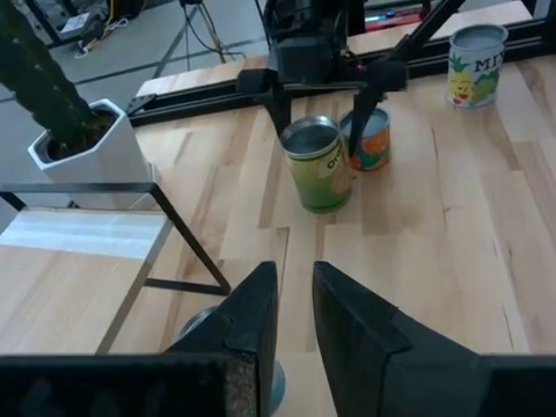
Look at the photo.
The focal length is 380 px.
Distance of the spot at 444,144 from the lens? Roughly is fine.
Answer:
It's 49cm away.
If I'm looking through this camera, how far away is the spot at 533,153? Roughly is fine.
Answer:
45cm.
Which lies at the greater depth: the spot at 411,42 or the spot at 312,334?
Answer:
I think the spot at 411,42.
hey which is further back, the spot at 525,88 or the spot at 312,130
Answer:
The spot at 525,88 sits farther back.
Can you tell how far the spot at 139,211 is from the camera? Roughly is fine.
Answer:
I'd say 33cm.
